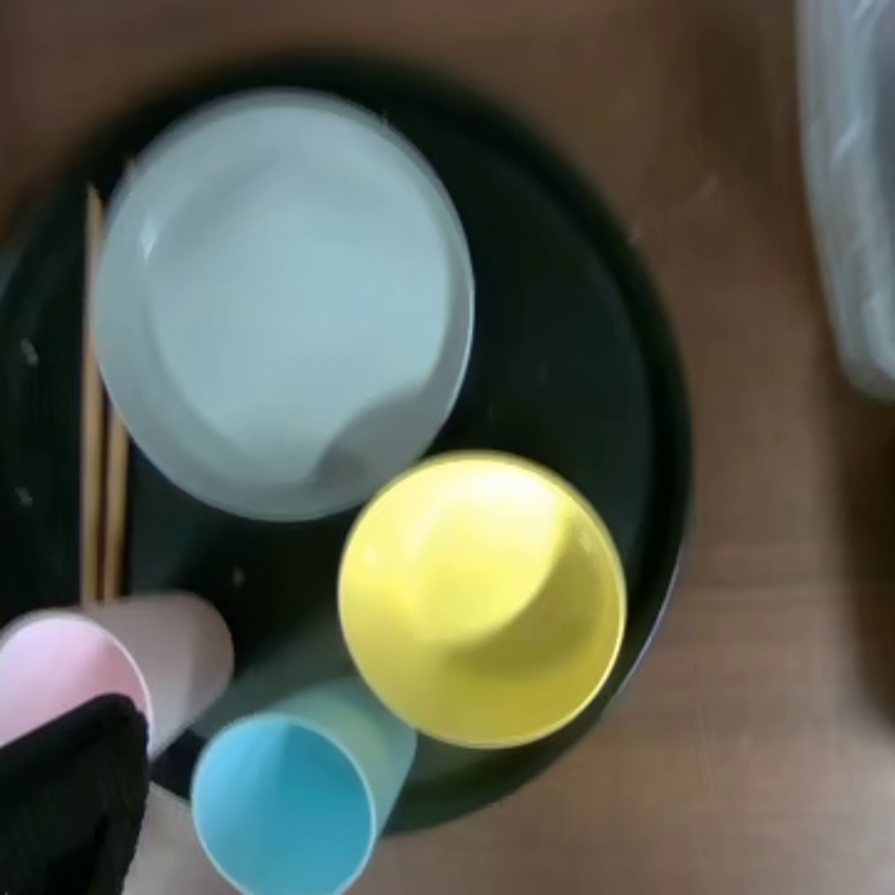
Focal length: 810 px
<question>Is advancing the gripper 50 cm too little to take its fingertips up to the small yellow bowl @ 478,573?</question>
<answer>No</answer>
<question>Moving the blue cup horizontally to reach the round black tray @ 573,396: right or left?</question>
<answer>Right</answer>
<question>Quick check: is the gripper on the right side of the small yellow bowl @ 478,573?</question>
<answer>Yes</answer>
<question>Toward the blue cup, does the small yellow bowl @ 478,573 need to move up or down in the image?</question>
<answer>Down</answer>
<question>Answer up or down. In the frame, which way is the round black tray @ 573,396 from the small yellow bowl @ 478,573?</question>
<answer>Up</answer>
